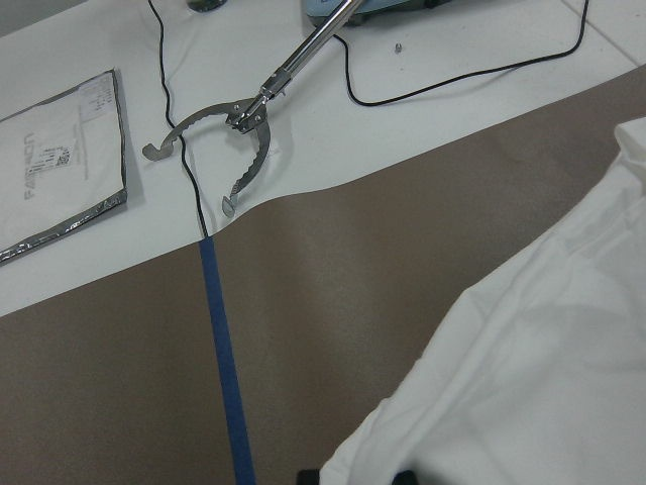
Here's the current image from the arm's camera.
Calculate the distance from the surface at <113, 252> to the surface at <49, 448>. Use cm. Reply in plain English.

The 3D distance between the surface at <113, 252> and the surface at <49, 448> comes to 24.5 centimeters.

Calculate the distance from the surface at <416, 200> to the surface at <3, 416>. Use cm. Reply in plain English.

The 3D distance between the surface at <416, 200> and the surface at <3, 416> comes to 28.2 centimeters.

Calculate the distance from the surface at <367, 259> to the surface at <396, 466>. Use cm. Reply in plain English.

The 3D distance between the surface at <367, 259> and the surface at <396, 466> comes to 12.7 centimeters.

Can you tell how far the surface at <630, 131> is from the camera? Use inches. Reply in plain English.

Looking through the camera, the surface at <630, 131> is about 9.4 inches away.

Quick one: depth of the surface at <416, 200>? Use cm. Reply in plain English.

The surface at <416, 200> appears at a camera distance of 29.2 centimeters.

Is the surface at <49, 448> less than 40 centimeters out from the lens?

yep

